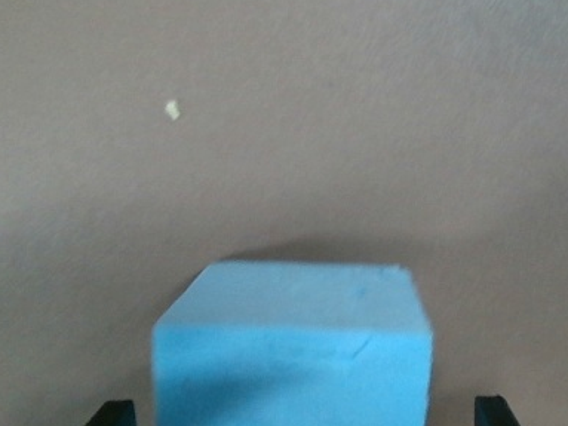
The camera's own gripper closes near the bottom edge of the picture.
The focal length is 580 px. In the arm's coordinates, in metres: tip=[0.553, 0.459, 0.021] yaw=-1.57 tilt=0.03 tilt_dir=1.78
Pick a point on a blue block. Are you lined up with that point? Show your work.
Blue block: pixel (292, 411)
Spot straight below the gripper: (307, 408)
Error right in the picture ≈ 0.001 m
Error up in the picture ≈ 0.021 m
Picture right, in the arm's axes = (cos(yaw), sin(yaw)) = (cos(-1.57), sin(-1.57)) = (0.001, -1.000)
Picture up, in the arm's axes = (-sin(yaw), cos(yaw)) = (1.000, 0.001)
Move = error right * picture right + error up * picture up = 0.001 * (0.001, -1.000) + 0.021 * (1.000, 0.001) = (0.021, -0.001) m
Goal = tip + move = (0.553, 0.459) + (0.021, -0.001) = (0.574, 0.458) m
Length of the move = sqrt(0.021^2 + (-0.001)^2) = 0.021 m
Lined up (within 0.02 m)? 0.021 >= 0.02, so no
